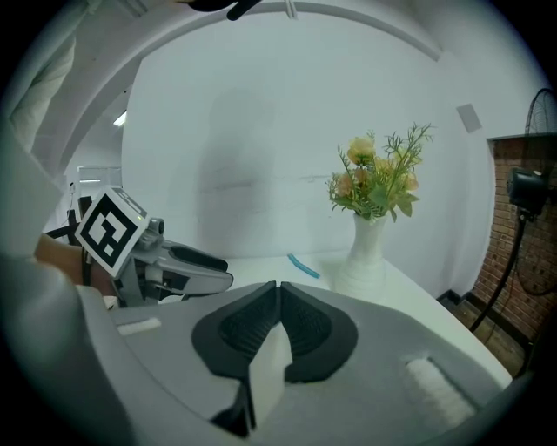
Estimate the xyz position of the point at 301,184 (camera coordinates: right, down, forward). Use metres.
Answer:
(0.077, -0.127, 0.444)

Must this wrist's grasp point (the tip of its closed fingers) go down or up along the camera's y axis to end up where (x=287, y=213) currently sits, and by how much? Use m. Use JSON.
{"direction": "up", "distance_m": 0.078}

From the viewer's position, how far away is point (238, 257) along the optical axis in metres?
0.497

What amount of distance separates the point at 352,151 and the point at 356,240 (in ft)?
0.491

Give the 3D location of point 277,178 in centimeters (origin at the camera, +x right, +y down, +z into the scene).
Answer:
(-0.8, -14.7, 44.0)

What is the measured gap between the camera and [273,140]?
16.30 inches

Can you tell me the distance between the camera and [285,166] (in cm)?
43.2

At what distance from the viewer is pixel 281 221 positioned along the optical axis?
18.49 inches

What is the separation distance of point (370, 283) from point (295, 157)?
0.417m

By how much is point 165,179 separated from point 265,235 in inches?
19.19

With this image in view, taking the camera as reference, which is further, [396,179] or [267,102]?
[267,102]

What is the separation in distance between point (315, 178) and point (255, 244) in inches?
12.79

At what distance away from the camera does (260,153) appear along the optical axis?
424 millimetres

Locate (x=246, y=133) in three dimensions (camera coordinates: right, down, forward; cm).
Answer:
(-11.6, -30.8, 40.8)

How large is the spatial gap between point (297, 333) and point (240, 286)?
0.305m

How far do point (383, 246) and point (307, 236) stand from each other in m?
0.356

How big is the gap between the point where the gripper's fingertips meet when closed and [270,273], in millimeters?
310

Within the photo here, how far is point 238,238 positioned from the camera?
0.482 metres

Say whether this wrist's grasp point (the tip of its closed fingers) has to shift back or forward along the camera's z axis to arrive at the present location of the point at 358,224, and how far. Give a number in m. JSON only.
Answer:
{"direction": "forward", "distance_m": 0.095}

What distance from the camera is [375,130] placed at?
39.3 cm

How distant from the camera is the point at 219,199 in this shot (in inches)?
17.90

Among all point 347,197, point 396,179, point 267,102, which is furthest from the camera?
point 267,102

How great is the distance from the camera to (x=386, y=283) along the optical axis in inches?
10.71

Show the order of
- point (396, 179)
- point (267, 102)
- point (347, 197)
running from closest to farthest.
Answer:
point (396, 179)
point (347, 197)
point (267, 102)

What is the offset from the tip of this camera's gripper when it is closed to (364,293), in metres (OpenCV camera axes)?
(0.160, 0.079, 0.090)

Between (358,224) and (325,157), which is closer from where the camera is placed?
(358,224)

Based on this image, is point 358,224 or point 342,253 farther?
point 342,253
